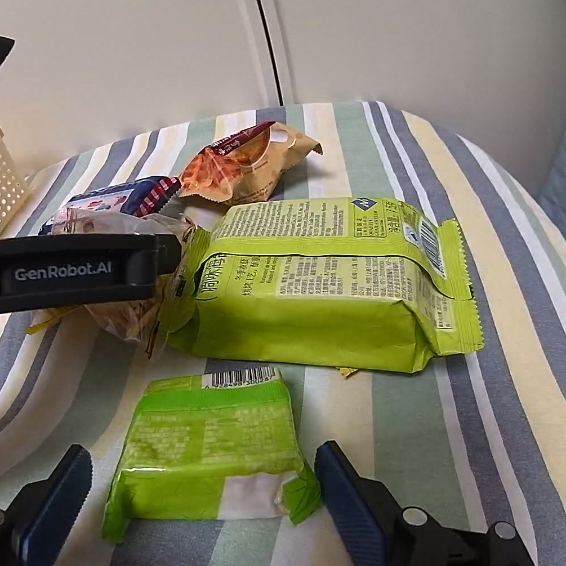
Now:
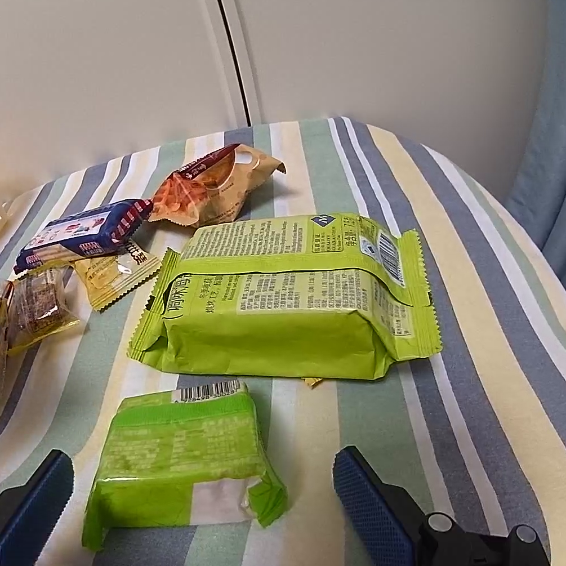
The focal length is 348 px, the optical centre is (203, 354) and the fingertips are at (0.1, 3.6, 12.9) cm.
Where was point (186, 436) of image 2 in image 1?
[219, 425]
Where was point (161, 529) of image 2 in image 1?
[187, 522]
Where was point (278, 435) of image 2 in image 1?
[309, 426]
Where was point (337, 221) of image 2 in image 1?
[378, 205]
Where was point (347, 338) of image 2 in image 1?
[389, 329]
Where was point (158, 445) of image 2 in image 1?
[188, 433]
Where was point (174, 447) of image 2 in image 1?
[206, 436]
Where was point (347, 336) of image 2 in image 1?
[389, 326]
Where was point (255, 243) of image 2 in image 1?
[293, 224]
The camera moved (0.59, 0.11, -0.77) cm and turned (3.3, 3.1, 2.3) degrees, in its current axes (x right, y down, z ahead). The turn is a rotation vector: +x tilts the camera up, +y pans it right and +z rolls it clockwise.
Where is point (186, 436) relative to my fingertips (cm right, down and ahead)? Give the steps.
Match in image 1: (219, 425)
Lens distortion: small
With the camera's turn undone = (219, 425) rotated by (-3.3, -3.1, -2.3) degrees = (204, 446)
Parallax in x = 204 - 186 = 18 px
Pixels from centre = 204 - 203 = 1 px
Depth = (focal length * move right - pixels from centre * move ahead) / parallax = (348 * 0.59 - 1 * (-0.77)) / 18 = (205.32 - (-0.77)) / 18 = 206.09 / 18 = 11.4 cm
Right of the camera = (x - centre x) * depth / focal length = (186 - 203) * 11.4 / 348 = -0.6 cm
Down from the camera = (y - centre y) * depth / focal length = (436 - 354) * 11.4 / 348 = 2.7 cm
From the fingertips = (right, down, depth) - fingertips = (-0.6, 2.7, 11.4) - (0.1, 3.6, 12.9) = (-0.7, -0.9, -1.5) cm
Between the fingers? maybe
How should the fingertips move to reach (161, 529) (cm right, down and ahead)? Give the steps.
Match in image 1: (187, 522)
Lens distortion: too large to triangulate
Depth by eye: about 11.1 cm
Right of the camera: about -1.5 cm
Down from the camera: about 6.2 cm
From the fingertips = (right, down, depth) - fingertips = (-1.5, 6.2, 11.1) - (0.1, 3.6, 12.9) = (-1.6, 2.6, -1.8) cm
Between the fingers? no
